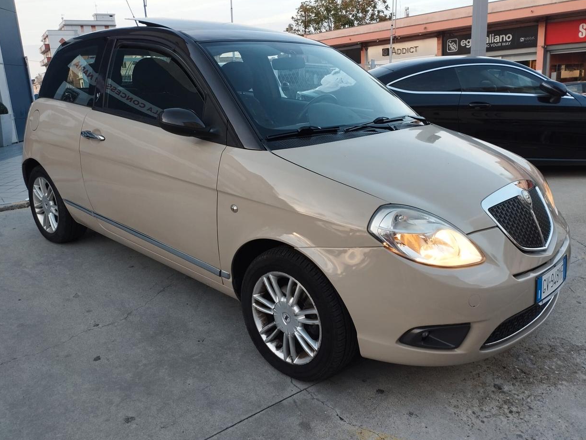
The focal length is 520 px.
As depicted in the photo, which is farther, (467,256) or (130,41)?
(130,41)

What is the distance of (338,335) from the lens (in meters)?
2.37

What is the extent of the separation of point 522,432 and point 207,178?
6.34ft

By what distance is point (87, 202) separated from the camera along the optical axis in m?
3.89

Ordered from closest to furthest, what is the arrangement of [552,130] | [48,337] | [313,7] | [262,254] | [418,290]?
1. [418,290]
2. [262,254]
3. [48,337]
4. [552,130]
5. [313,7]

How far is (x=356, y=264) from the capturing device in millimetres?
2240

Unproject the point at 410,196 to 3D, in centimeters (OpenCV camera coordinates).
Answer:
(53, -11, 234)

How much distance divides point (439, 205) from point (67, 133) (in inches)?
115

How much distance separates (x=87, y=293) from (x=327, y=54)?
2.44 m

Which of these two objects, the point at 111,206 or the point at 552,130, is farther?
the point at 552,130

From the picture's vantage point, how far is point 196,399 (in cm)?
254

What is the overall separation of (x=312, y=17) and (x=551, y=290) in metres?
50.9

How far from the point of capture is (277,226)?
8.18 ft

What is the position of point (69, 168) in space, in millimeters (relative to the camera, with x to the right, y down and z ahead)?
(-1716, -399, 3993)

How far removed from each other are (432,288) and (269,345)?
1.00 meters

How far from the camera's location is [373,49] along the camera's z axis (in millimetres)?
34157

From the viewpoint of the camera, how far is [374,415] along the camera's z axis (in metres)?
2.40

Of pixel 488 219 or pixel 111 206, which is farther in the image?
pixel 111 206

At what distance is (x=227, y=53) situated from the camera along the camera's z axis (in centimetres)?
310

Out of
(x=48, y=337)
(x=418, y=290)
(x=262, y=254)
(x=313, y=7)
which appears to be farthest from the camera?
(x=313, y=7)

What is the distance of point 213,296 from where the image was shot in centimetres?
366

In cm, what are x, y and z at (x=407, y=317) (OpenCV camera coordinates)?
(49, 41, 221)

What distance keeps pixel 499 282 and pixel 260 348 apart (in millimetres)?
1282
